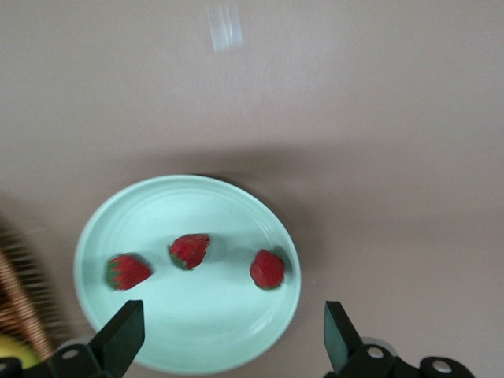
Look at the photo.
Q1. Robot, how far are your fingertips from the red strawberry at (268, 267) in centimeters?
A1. 10.0

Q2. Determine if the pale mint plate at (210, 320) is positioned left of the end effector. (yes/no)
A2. Yes.

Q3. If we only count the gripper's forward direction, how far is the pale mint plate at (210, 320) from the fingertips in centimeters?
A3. 13.2

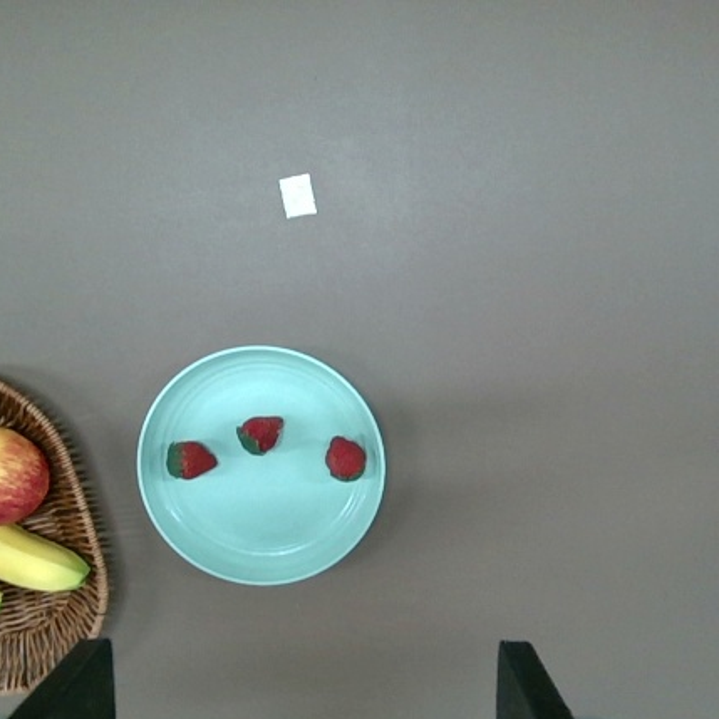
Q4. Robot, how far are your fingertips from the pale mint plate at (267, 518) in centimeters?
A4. 38.8

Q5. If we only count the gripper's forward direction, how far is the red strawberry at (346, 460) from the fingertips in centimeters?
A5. 34.3

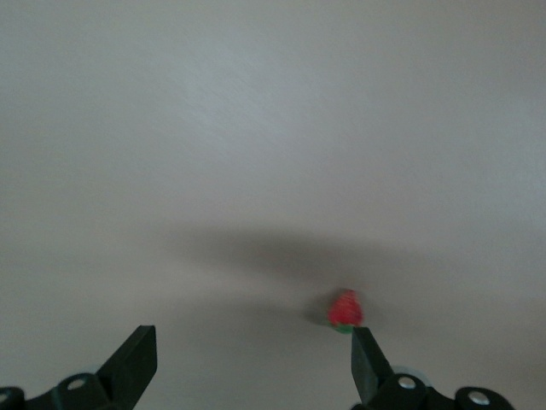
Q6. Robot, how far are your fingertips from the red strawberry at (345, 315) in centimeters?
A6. 15.0

